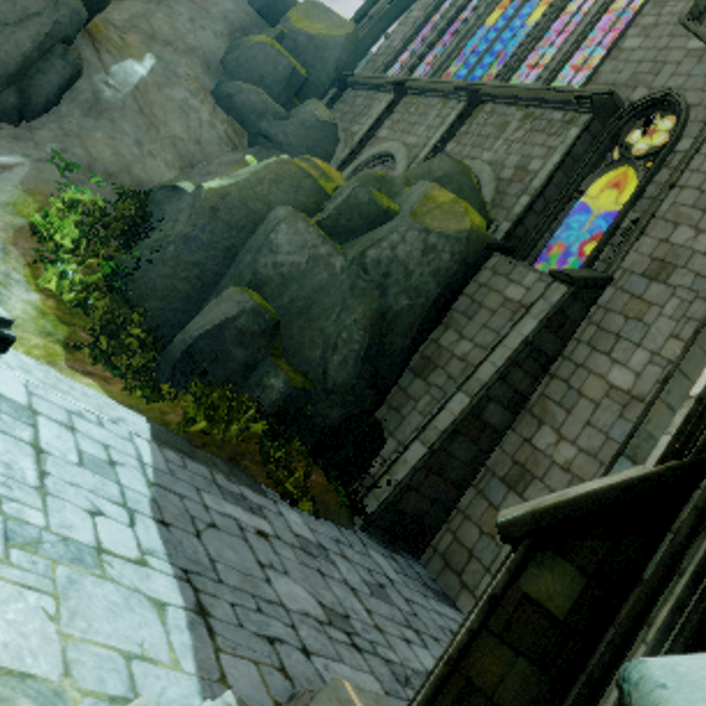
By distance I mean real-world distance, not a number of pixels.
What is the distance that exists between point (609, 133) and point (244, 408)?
10500mm

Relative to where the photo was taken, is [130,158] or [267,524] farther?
[130,158]

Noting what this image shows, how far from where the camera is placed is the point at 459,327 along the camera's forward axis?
15.8m

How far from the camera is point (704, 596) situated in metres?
3.66

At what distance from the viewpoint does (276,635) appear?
7785 millimetres

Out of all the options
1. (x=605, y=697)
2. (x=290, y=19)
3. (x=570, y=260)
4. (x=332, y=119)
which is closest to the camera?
(x=605, y=697)

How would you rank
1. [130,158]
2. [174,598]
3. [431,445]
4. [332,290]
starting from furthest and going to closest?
1. [130,158]
2. [332,290]
3. [431,445]
4. [174,598]

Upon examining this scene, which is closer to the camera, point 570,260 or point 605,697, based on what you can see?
point 605,697

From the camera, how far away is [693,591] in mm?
3725

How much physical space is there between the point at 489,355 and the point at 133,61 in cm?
1530

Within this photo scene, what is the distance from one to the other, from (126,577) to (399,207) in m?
10.3

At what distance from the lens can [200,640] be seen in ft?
22.4

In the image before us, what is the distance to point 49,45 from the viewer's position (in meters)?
18.4

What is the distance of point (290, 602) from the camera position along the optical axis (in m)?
8.74

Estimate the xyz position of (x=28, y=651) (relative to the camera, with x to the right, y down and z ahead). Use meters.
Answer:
(-1.92, 1.78, 5.39)

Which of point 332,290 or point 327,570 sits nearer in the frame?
point 327,570

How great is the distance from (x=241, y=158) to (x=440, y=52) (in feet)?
37.8

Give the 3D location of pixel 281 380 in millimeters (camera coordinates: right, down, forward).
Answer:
(-1162, 390, 13826)

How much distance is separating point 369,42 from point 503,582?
32.7 metres

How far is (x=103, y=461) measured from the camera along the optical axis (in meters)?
8.98

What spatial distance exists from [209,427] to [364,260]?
4.63 meters

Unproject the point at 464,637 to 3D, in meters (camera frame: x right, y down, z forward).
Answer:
(0.75, 1.77, 4.98)

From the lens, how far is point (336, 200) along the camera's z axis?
16.1 meters
